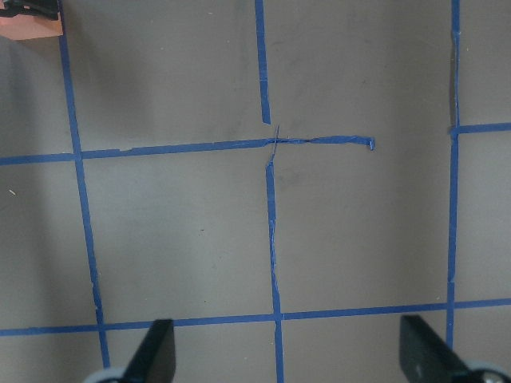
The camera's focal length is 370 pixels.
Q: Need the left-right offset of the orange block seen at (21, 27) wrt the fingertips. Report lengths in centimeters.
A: left: 27.6 cm
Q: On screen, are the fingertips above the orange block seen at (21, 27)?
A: no
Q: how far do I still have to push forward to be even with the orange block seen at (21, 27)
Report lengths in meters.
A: 0.271 m
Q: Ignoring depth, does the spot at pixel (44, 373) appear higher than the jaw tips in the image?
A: no
